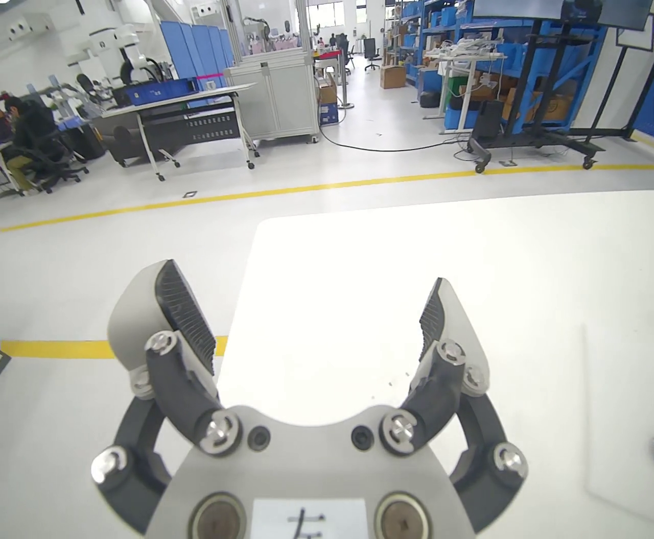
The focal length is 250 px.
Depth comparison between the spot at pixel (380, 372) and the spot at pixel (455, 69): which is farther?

the spot at pixel (455, 69)

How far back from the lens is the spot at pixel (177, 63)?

approx. 4.54 m

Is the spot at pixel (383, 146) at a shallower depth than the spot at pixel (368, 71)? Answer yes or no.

yes

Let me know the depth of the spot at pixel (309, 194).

approx. 2.08 m

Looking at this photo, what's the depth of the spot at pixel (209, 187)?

approx. 2.37 m

